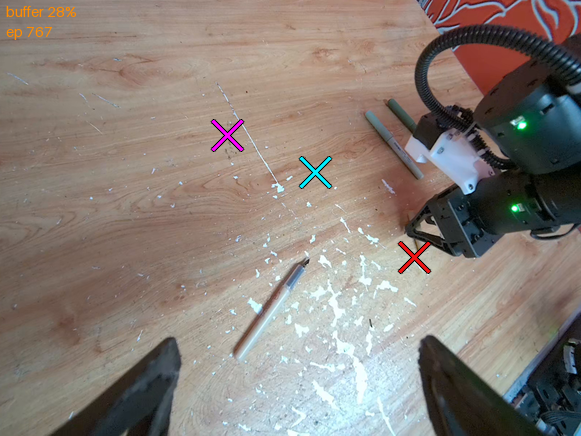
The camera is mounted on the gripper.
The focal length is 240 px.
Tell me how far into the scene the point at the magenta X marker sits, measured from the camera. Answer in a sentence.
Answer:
From the viewpoint of this photo, the point at the magenta X marker is 0.332 m away.
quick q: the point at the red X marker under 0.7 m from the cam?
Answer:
Yes.
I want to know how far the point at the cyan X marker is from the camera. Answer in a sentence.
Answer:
The point at the cyan X marker has a depth from the camera of 0.350 m.
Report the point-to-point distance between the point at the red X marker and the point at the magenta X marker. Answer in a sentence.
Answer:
Going straight from the point at the red X marker to the point at the magenta X marker covers 0.308 m.
